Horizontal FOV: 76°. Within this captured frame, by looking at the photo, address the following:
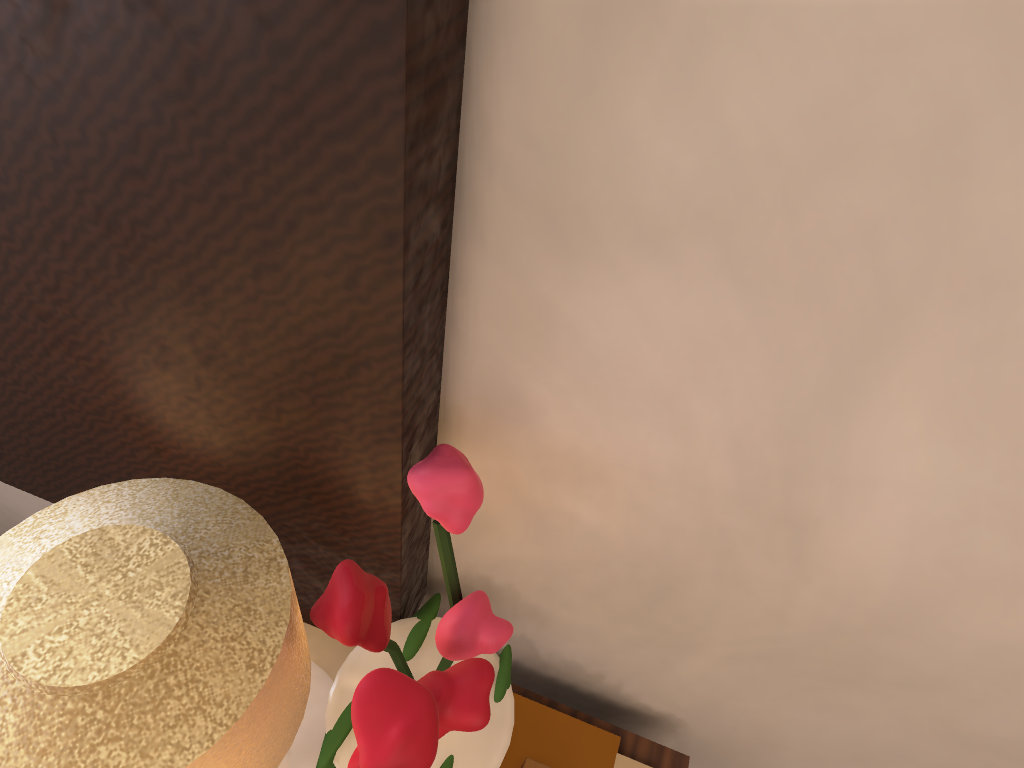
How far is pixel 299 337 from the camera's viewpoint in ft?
2.389

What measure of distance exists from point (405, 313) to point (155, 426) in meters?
0.561

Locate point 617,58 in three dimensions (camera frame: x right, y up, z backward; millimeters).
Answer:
(86, 265, -538)

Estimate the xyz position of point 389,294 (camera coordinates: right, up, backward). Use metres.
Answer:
(-0.118, 0.086, -0.636)

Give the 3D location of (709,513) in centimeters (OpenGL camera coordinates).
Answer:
(26.6, -17.4, -88.8)

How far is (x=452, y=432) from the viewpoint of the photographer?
95.6cm

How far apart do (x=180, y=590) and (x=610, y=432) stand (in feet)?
1.700

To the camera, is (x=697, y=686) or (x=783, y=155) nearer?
(x=783, y=155)

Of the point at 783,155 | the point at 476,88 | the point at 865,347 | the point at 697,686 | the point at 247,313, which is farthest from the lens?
the point at 697,686

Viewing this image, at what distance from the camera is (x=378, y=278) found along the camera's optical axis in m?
0.627

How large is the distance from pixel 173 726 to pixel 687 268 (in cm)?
66.2

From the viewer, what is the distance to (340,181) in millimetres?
564

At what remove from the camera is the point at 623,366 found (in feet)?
2.497

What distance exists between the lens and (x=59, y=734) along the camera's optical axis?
1.979 ft

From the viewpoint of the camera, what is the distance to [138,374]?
35.49 inches

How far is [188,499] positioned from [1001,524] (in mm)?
933

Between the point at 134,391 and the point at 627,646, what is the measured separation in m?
0.934

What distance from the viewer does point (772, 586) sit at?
37.46 inches

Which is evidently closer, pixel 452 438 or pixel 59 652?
pixel 59 652

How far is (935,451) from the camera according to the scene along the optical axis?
69.7 centimetres

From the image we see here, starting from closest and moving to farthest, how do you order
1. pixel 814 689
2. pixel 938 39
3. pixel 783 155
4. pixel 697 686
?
pixel 938 39 < pixel 783 155 < pixel 814 689 < pixel 697 686

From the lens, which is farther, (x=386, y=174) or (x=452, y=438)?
(x=452, y=438)

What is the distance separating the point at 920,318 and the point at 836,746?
3.217 feet
